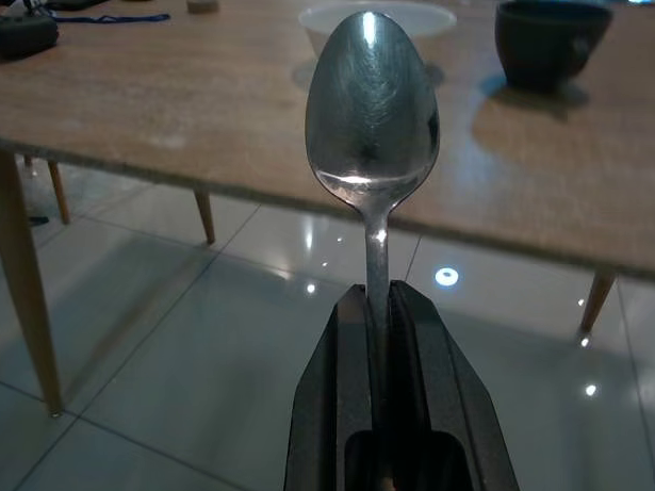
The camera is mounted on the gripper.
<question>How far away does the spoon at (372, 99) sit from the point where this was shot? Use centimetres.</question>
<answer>About 12.2 centimetres</answer>
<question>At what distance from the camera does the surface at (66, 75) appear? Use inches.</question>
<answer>About 19.5 inches</answer>
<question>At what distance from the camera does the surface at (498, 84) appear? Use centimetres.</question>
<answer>About 42.2 centimetres</answer>
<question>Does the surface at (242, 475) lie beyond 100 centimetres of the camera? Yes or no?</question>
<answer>No</answer>
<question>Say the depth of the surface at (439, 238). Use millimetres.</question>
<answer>About 262 millimetres</answer>
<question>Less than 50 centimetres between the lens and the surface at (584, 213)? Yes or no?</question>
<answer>Yes</answer>
